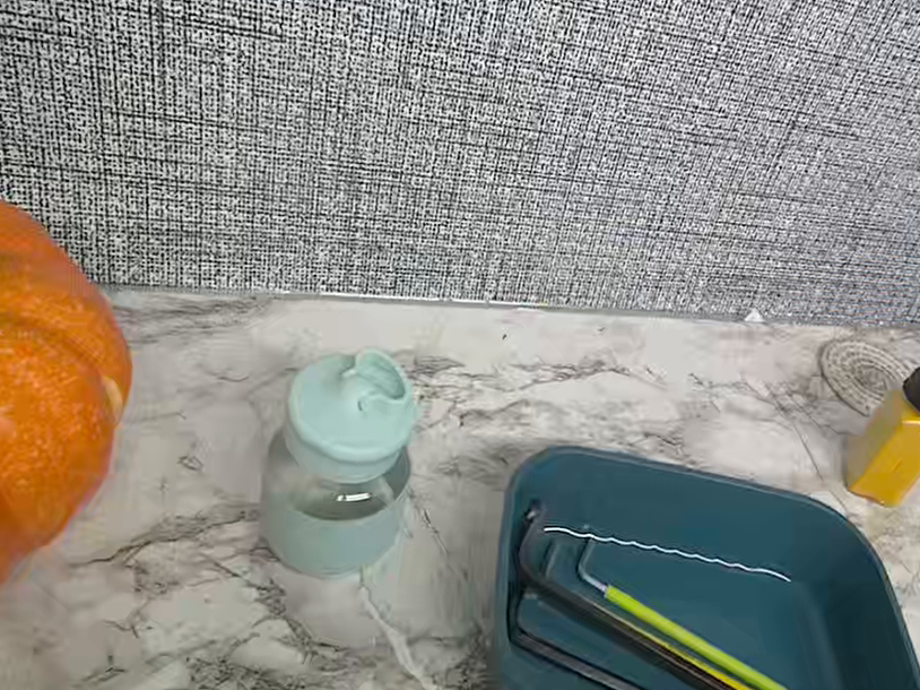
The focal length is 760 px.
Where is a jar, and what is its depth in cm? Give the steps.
Location: (338, 455)
Edge pixels: (323, 576), (351, 355)
Size in pixels = √((351 - 323)² + (576 - 355)²) = 223 px
Real size ≈ 11.8 cm
Distance = focal length · real size / size in pixels = 760 · 11.8 / 223 = 40.2 cm
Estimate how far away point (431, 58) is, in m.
0.54
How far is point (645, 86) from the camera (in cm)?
60.3
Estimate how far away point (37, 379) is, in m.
0.33
